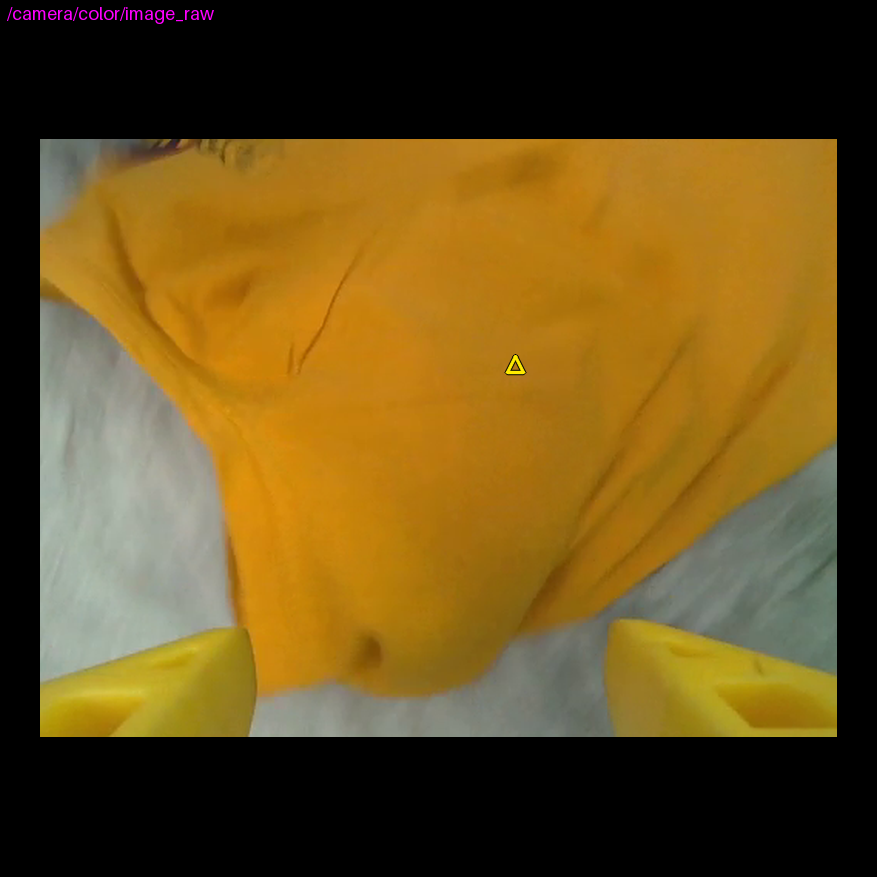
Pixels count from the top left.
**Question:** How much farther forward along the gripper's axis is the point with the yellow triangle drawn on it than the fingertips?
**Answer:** 17 centimeters

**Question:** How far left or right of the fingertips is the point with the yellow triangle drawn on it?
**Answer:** 4 centimeters right

